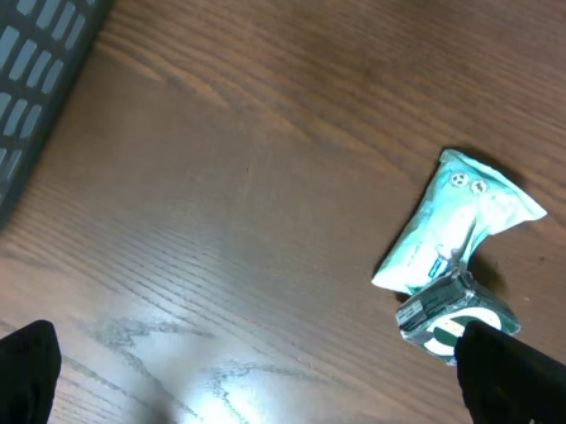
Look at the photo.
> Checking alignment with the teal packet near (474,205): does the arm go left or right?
right
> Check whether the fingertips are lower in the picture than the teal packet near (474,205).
yes
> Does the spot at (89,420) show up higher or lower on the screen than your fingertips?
lower
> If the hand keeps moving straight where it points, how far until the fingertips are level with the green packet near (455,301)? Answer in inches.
around 6.2 inches
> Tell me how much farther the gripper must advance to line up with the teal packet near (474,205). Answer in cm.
around 20.7 centimetres
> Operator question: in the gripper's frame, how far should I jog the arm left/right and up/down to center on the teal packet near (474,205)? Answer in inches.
right by 6.6 inches; down by 2.7 inches
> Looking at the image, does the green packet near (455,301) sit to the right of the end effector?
yes
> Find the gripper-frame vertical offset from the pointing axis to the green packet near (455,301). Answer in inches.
down by 4.7 inches
